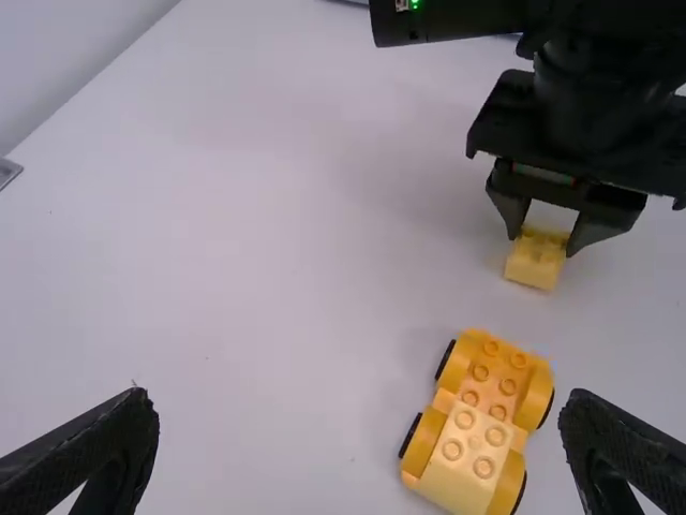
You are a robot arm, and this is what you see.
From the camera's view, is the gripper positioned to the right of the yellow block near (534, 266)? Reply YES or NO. NO.
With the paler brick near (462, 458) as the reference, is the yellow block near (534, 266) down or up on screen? Up.
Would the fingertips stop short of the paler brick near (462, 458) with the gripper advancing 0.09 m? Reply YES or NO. NO.
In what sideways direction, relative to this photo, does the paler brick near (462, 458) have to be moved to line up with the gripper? Left.
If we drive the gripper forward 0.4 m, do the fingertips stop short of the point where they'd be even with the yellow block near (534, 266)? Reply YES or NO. NO.
